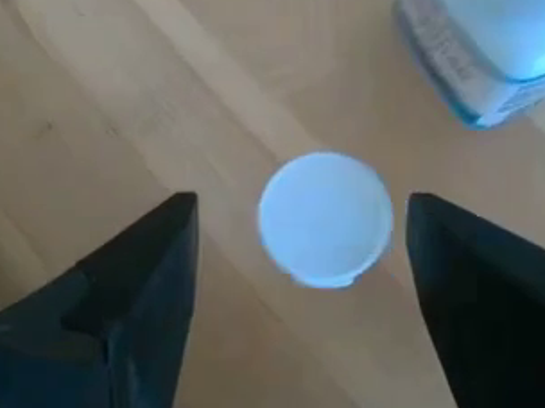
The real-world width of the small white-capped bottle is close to 2.6 centimeters.
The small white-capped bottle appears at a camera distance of 11.4 centimeters.
